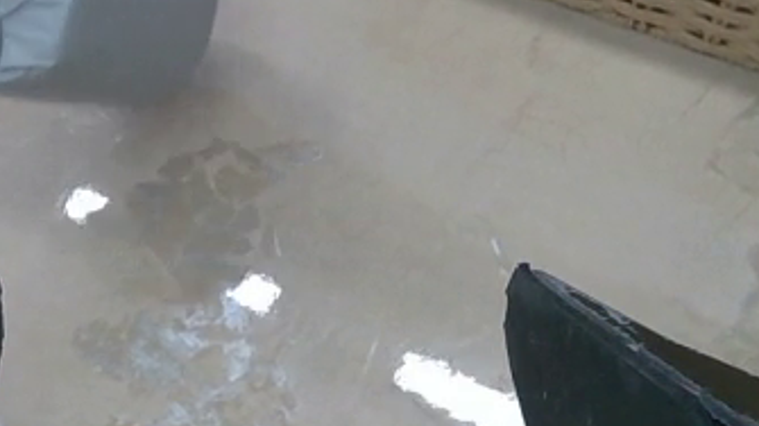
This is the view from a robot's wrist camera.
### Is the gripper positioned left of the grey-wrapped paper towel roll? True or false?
false

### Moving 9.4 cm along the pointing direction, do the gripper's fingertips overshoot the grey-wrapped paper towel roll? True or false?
false

